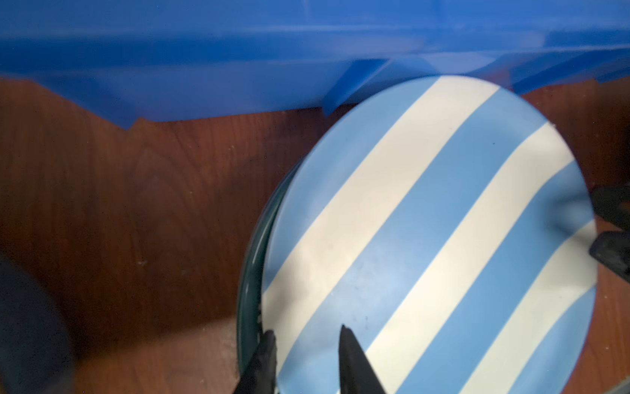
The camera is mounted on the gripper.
- Between point (258, 273) and point (495, 245), which is nearer the lens?
= point (258, 273)
- Please tell me the depth of point (164, 350) as seen from the camera. [mm] Roughly is fine. Number only.
= 130
- If I'm looking through this camera, how far away is the teal-rimmed plate at (249, 274), in mm? Roughly is fine. Number only.
= 116
- Depth to point (323, 152), please. [mm] Roughly is fine. Number only.
= 116
- Depth of point (303, 308) from the viewer, in mm? Roughly is fine. Number only.
= 116
